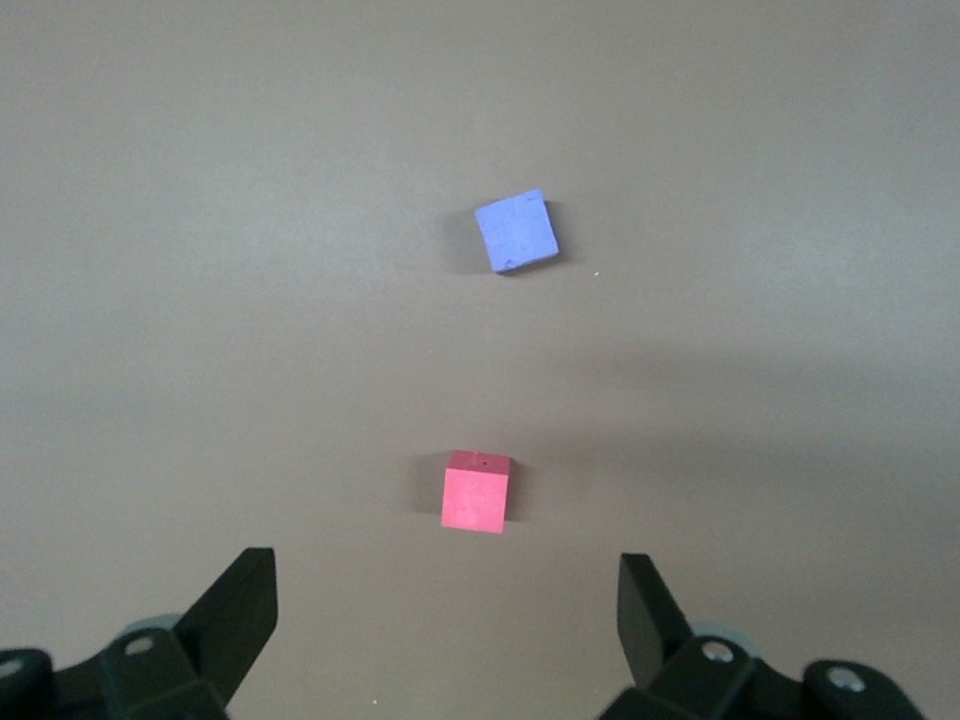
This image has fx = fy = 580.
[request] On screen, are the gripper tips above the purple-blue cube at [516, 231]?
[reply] Nope.
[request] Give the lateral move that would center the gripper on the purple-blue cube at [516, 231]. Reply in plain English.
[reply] The lateral move that lines the hand up with the purple-blue cube at [516, 231] is 3.8 cm right.
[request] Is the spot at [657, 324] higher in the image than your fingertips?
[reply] Yep.
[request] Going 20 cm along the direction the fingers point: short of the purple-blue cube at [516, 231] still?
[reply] Yep
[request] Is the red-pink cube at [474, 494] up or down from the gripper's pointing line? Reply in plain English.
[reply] In the gripper frame, the vertical direction toward the red-pink cube at [474, 494] is down.
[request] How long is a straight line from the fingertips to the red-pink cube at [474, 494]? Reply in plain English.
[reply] Distance from the claw tips to the red-pink cube at [474, 494] is estimated at 39.2 cm.
